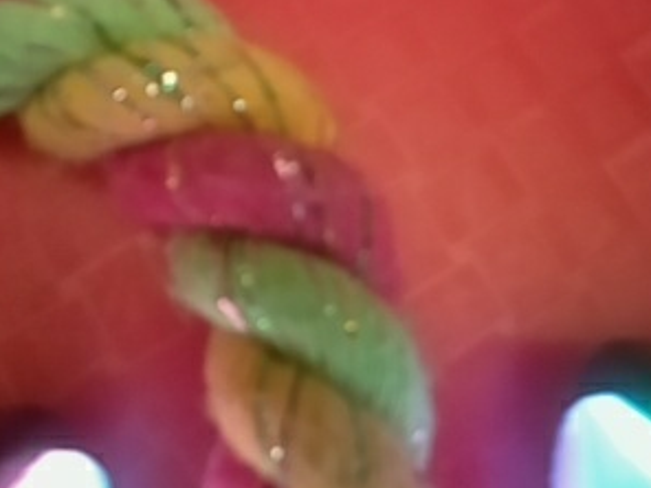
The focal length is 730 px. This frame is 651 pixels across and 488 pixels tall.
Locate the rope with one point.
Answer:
(267, 322)

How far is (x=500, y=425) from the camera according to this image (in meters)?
0.066

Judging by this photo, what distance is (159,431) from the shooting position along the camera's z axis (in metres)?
0.062

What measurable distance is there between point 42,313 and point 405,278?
32 mm

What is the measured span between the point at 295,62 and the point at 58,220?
0.085 feet

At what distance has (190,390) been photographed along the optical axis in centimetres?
6.2

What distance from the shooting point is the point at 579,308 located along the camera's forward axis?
0.069 m

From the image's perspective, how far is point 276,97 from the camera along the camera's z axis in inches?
2.28

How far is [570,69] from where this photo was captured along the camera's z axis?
0.231 feet

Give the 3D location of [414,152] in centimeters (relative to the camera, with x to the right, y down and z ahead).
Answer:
(0.8, -0.9, 6.8)

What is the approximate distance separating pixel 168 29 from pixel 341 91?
1.8cm

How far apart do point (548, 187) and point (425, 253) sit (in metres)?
0.014

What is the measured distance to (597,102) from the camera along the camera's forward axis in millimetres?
71

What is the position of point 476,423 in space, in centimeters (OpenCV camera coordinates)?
(1.4, 1.6, 6.6)

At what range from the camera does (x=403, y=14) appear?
2.72 inches
